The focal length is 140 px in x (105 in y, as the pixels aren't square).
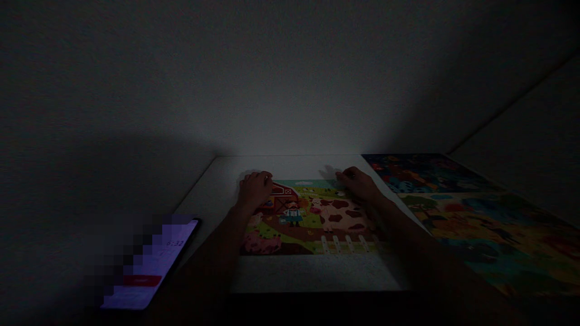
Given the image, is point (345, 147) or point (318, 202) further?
point (345, 147)

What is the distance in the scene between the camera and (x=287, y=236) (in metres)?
0.29

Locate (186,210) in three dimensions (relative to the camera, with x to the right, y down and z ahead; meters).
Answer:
(-0.253, 0.154, 0.351)

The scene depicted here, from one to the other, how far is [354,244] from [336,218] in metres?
0.07

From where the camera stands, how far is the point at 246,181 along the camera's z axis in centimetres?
37.2

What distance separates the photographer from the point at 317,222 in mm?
313

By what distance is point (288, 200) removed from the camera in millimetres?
365

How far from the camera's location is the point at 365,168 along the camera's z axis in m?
0.48

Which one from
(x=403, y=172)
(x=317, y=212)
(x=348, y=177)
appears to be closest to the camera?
(x=317, y=212)

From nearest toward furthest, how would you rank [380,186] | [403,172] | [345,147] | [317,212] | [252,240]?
[252,240] → [317,212] → [380,186] → [403,172] → [345,147]

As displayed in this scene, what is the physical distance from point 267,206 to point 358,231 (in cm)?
21.0

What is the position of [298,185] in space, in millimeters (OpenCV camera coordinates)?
(31, 86, 410)

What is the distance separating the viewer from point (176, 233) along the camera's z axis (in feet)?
0.92

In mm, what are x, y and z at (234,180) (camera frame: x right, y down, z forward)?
(-167, 70, 444)

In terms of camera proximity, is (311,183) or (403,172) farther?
(403,172)

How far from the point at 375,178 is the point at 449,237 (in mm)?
210

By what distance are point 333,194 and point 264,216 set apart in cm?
19.3

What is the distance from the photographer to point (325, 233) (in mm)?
292

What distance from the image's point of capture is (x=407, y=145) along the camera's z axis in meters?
0.56

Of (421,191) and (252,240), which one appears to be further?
(421,191)

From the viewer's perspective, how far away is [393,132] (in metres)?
0.55

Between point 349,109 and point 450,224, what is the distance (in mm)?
521

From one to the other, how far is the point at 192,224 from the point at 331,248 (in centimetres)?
29.3
